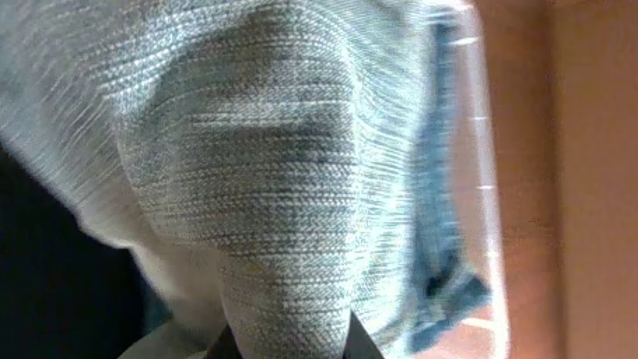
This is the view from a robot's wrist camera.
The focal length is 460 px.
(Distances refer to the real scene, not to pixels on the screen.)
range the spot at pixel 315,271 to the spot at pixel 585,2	0.929 metres
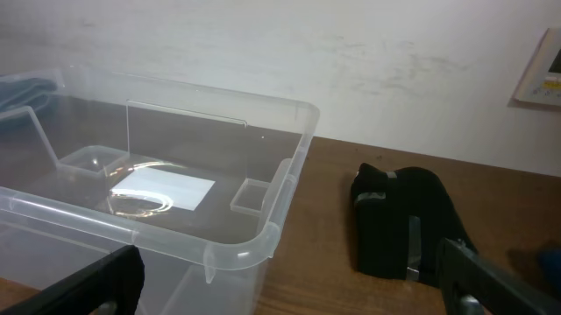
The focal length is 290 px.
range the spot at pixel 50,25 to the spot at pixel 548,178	1.096 metres
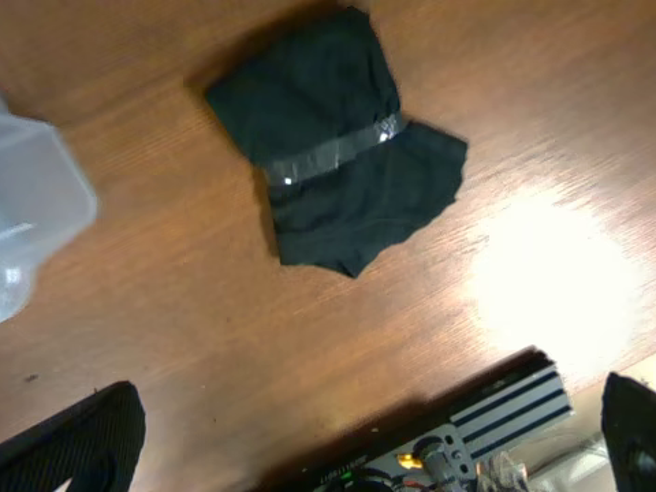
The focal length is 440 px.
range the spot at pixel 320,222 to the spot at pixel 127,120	0.147 metres
